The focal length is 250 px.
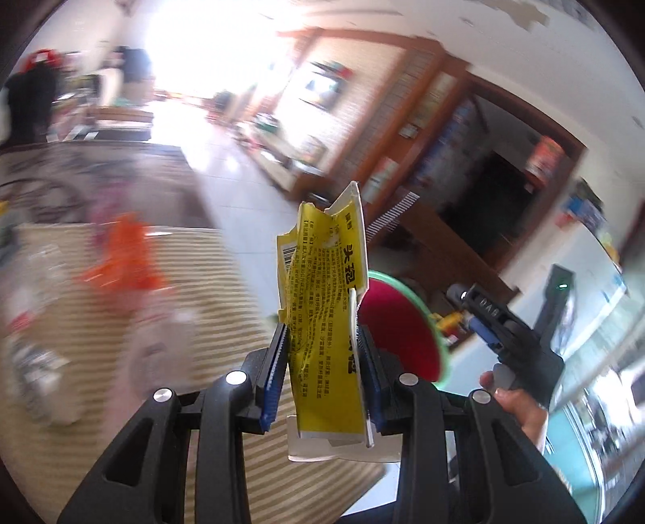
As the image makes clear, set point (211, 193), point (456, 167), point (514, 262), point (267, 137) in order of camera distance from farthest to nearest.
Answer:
point (267, 137) > point (456, 167) > point (211, 193) > point (514, 262)

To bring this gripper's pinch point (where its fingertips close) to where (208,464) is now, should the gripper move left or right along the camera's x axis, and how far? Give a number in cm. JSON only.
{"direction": "left", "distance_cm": 2.7}

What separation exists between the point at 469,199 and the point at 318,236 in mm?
3914

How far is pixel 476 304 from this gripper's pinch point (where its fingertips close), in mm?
146

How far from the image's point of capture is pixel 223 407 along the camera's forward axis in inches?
2.41

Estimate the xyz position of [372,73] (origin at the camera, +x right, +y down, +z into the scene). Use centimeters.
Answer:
(55.8, -219.0, 207.1)

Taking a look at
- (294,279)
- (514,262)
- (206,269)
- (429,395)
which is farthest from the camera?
(514,262)

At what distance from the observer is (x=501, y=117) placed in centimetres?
202.2

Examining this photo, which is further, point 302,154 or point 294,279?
point 302,154

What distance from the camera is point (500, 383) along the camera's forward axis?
153mm

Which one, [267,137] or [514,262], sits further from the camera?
[267,137]

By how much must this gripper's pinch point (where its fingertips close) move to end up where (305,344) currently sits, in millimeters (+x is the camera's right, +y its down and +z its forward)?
(-7, -3, -26)

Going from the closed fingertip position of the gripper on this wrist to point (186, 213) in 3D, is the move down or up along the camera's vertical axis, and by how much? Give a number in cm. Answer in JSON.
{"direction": "up", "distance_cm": 13.6}

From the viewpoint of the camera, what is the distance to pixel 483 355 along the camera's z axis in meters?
1.140

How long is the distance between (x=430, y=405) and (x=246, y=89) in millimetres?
5347

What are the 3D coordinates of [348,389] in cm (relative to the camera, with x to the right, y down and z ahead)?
(1.0, 4.5, 8.8)

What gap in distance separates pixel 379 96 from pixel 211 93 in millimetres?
3571

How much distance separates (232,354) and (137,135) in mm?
1950

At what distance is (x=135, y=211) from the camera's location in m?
0.316

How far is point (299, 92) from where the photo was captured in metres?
2.858

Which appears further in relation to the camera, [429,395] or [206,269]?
[206,269]

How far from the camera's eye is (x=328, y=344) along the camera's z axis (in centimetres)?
9.9

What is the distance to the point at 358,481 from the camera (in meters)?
0.193

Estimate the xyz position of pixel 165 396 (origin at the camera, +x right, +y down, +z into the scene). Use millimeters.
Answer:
(-51, 41, 62)

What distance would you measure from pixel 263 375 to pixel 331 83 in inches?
130.42

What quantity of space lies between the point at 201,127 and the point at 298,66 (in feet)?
6.057

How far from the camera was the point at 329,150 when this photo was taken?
2.609m
